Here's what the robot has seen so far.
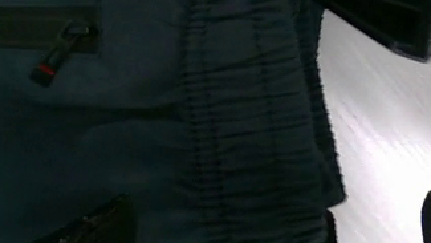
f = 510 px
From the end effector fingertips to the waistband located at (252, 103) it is 43 millimeters.
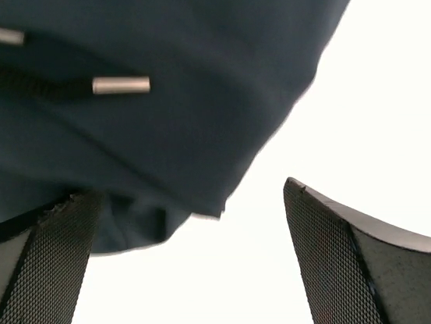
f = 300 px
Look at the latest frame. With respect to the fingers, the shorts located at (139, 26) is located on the left.
